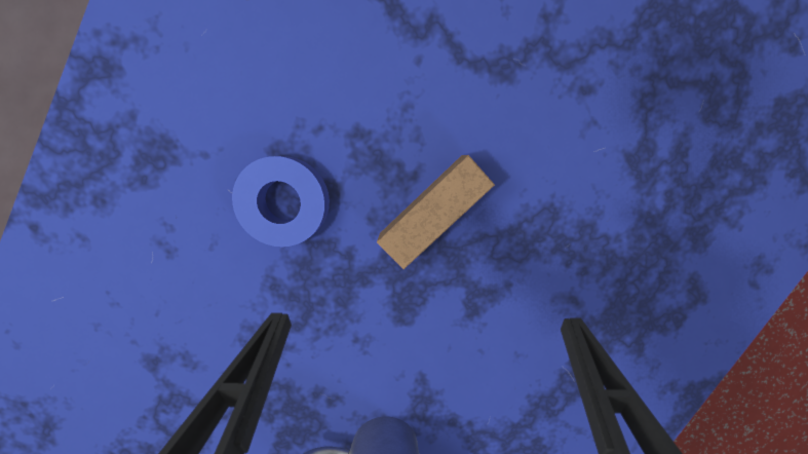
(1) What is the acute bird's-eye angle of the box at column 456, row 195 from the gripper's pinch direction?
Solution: 44 deg.
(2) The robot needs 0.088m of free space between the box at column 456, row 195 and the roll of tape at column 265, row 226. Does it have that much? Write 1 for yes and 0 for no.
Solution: 0
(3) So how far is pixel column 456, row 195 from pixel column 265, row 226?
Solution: 0.144m.
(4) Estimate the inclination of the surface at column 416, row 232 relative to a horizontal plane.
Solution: 0 deg.
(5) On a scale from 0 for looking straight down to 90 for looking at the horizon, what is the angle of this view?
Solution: 10 deg.
